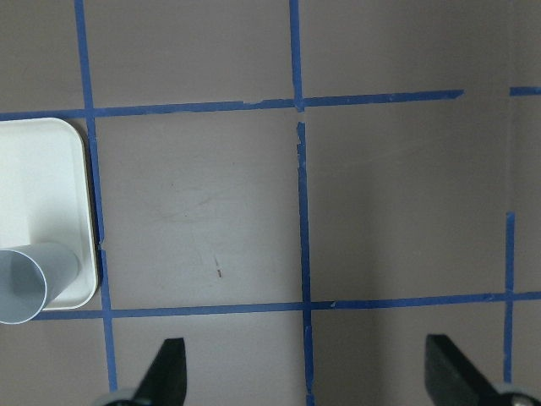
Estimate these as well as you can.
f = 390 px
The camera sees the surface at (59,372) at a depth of 48.3 centimetres.
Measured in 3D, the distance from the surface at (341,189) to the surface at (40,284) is 36.5 centimetres.
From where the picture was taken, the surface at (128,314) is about 47.4 centimetres away.
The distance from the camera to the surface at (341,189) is 45.4 centimetres.
